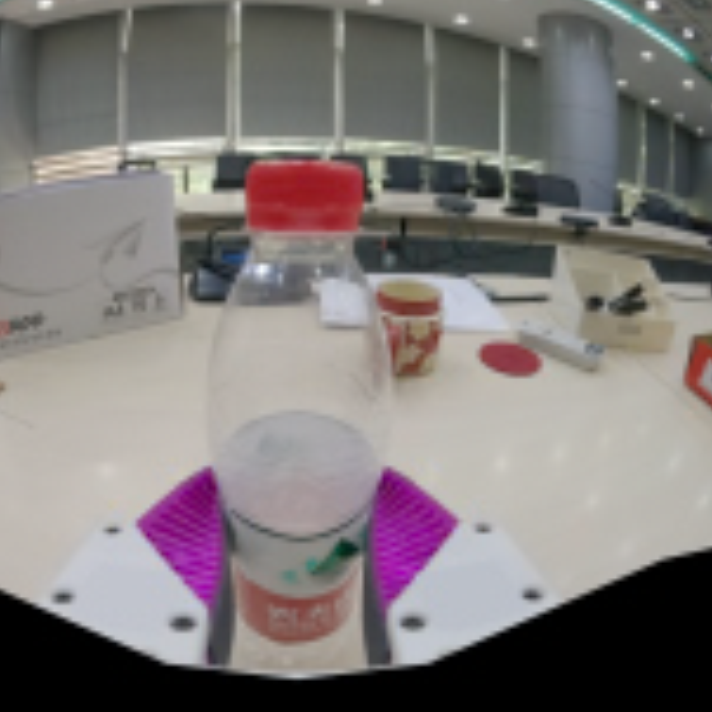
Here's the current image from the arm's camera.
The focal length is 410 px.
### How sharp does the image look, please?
Rather soft and blurry

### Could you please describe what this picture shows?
A gripper with purple ridged pads holds a clear plastic bottle with a red cap over a light-coloured table in a large meeting room.

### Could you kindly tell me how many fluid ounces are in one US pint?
16 US fluid ounces

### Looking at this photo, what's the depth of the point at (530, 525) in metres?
I'd say 0.283 metres.

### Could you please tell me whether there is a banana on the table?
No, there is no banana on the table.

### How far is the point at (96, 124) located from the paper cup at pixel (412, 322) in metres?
The distance is about 5.203 metres.

